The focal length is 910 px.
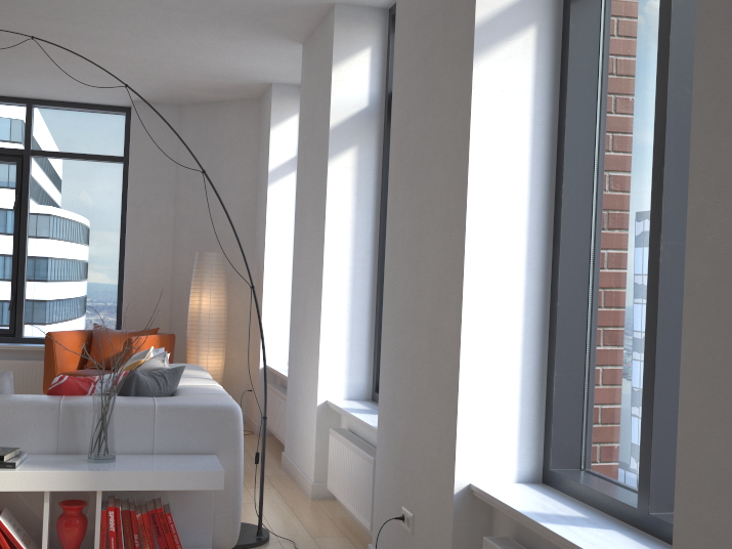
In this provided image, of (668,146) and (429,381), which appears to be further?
(429,381)

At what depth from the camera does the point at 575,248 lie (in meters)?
3.32

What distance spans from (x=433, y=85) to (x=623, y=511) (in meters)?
1.80

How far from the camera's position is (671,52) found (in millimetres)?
2708

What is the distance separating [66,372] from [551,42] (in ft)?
18.5

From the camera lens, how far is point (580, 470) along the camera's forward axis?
331 cm

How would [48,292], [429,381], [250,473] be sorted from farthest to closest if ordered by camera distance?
[48,292] > [250,473] > [429,381]

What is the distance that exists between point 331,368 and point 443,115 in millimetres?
2334

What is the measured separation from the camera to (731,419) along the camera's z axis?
183cm

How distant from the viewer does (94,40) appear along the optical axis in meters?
6.56

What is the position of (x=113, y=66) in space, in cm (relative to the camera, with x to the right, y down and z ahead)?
(-205, -169, 732)

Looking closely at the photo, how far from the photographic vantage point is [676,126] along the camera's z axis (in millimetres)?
2712

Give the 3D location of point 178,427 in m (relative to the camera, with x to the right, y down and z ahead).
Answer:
(-0.85, 0.69, 4.05)

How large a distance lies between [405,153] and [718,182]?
218 cm

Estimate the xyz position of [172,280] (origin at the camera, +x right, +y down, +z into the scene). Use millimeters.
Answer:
(-1891, 55, 8799)

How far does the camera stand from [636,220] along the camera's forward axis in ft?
10.0

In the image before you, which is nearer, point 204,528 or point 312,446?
point 204,528

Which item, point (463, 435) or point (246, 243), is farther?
point (246, 243)

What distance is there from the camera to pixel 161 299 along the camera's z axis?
8.79m

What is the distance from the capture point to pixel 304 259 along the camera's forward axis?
6040 millimetres

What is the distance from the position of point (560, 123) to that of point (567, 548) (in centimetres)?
153

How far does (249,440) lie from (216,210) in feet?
7.68

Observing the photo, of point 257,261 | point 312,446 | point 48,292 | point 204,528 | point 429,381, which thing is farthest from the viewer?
point 48,292
